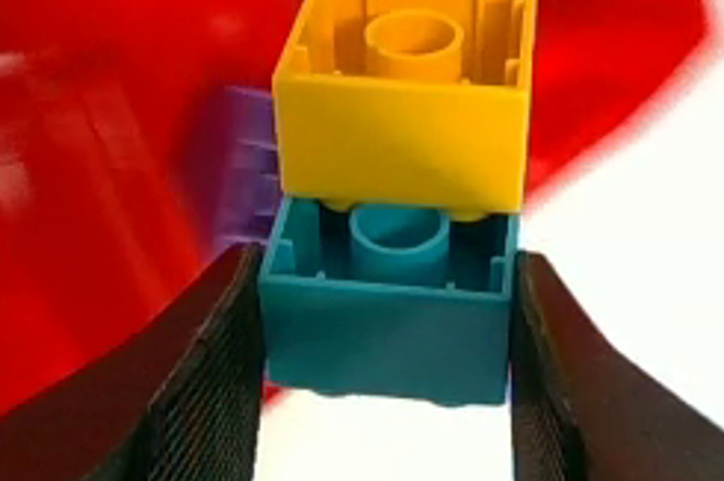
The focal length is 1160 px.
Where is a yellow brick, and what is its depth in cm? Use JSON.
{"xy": [400, 78], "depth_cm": 14.6}
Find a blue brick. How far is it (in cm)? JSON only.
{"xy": [382, 296], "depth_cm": 13.6}
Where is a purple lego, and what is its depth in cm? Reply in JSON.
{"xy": [231, 163], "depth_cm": 35.4}
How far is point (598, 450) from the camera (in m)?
0.084
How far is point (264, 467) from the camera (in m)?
0.426
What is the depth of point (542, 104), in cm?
47.7
